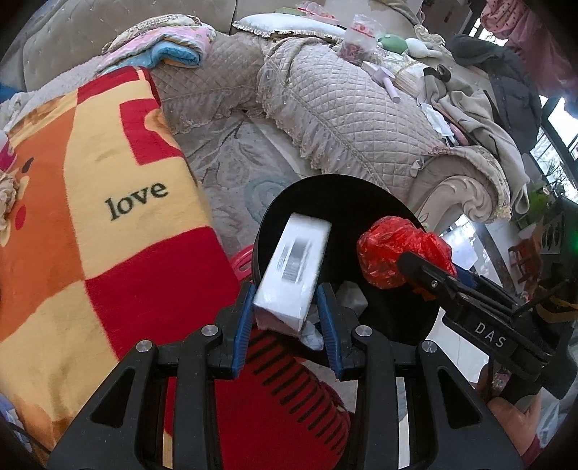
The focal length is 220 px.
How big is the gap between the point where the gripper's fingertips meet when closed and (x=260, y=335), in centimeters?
3.4

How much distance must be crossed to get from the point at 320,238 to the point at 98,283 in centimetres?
15.4

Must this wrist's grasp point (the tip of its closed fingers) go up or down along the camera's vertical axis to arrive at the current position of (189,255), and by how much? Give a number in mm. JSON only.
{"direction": "up", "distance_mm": 22}

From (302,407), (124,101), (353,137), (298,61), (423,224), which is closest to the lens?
(302,407)

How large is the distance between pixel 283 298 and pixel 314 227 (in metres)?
0.045

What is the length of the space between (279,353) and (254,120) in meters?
1.116

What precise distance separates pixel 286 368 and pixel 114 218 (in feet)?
0.554

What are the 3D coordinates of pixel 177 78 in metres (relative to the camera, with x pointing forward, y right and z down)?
(0.656, -0.443, -0.643)

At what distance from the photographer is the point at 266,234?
7.38 inches

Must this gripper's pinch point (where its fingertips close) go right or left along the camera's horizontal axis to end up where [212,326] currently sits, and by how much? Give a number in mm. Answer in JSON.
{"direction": "left", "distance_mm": 29}

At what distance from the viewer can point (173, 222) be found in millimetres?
152

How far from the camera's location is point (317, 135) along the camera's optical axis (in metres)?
0.752

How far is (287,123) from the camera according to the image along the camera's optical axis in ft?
2.903

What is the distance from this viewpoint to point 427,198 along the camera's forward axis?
518mm

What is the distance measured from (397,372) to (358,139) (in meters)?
0.663

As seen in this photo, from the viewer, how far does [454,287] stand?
0.344 feet

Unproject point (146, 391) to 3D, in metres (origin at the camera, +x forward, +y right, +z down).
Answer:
(0.046, -0.043, 0.048)

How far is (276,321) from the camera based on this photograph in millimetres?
103

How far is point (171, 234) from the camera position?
14.7 cm

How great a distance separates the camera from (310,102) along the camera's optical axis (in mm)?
724

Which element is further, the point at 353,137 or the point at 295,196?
the point at 353,137

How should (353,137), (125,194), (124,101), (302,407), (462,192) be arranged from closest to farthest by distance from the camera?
(302,407) < (125,194) < (124,101) < (462,192) < (353,137)

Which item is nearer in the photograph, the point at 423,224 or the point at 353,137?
the point at 423,224

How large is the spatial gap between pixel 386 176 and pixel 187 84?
85.5 centimetres

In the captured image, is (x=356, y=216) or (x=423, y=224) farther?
(x=423, y=224)

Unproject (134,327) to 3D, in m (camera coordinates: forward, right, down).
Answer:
(0.107, -0.095, 0.057)

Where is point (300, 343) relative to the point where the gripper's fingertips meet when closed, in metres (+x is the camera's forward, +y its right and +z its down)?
(0.011, 0.010, 0.039)
